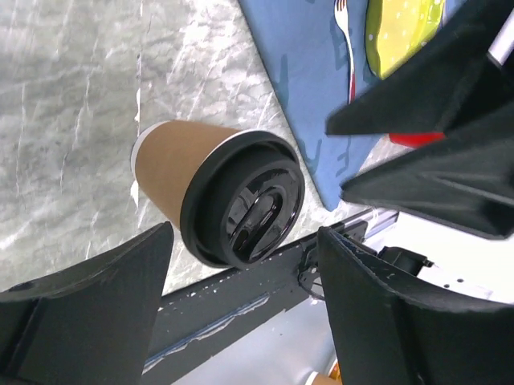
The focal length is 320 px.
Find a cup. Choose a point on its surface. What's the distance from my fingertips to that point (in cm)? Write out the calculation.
Where the fingertips would meet: at (243, 231), depth ≈ 14.9 cm
Cup: at (227, 184), depth ≈ 16.3 cm
Ahead = object depth - fingertip depth = 16.3 - 14.9 = 1.4 cm
Right of the fingertips ≈ -0.9 cm
Down from the fingertips ≈ -2.3 cm
Distance = √(ahead² + right² + down²) = √(1.4² + (-0.9)² + (-2.3)²) = 2.8 cm
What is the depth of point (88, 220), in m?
0.22
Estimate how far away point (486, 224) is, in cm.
15.0
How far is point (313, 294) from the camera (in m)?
0.53
